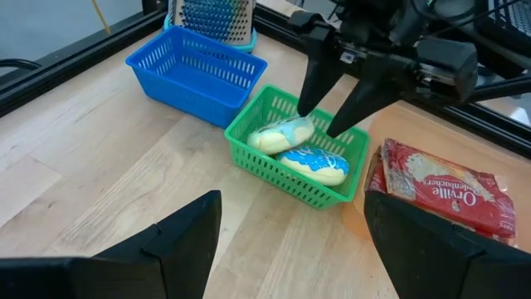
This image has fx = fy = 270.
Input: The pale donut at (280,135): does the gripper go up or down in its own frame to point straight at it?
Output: down
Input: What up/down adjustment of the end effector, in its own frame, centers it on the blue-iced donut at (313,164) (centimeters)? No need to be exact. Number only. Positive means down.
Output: 5
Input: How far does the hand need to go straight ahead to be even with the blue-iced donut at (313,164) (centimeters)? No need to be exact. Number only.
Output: 17
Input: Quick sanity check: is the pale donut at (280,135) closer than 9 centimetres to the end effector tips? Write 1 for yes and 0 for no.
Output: 0
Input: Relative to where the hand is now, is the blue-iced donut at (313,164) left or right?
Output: right
